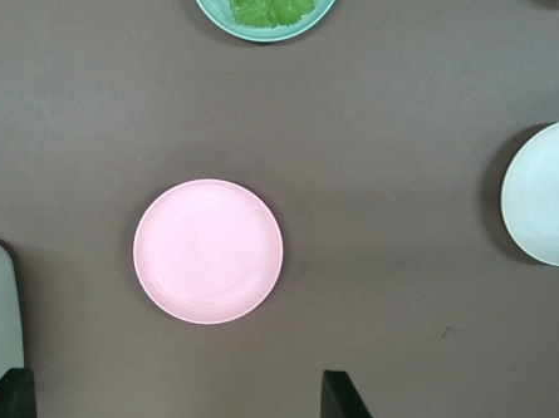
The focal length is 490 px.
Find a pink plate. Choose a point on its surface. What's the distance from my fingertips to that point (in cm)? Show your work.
Where the fingertips would meet: at (178, 400), depth ≈ 16.4 cm
Pink plate: at (207, 252), depth ≈ 67.1 cm
Ahead = object depth − fingertip depth = 67.1 − 16.4 = 50.7 cm
Right of the fingertips ≈ 0.9 cm
Down from the fingertips ≈ -1.2 cm
Straight-line distance = √(ahead² + right² + down²) = √(50.7² + 0.9² + (-1.2)²) = 50.7 cm
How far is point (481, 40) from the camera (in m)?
0.634
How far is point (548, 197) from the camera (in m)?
0.653
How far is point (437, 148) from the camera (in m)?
0.655
